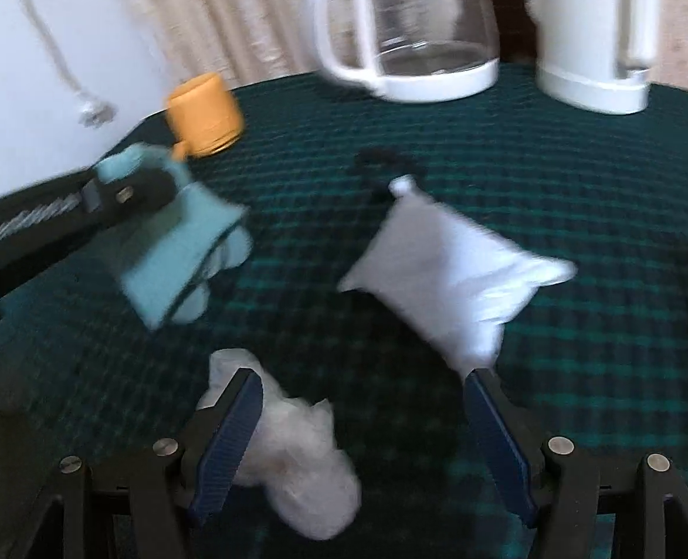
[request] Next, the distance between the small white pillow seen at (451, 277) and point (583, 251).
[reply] Approximately 9.2 cm.
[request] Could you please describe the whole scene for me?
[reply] A dark surface with a green checked pattern holds several items, including a white pillow-like object, a crumpled whitish object and a mug. A dark gripper arm at the left is by a teal cloth-like item, and two more dark gripper fingers show at the bottom. A glass jug with a white handle and base and another white container stand at the back.
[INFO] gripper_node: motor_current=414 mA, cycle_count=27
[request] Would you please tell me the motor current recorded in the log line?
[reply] The recorded motor current is 414 mA.
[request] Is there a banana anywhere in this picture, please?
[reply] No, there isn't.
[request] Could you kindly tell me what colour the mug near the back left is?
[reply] The mug is orange.
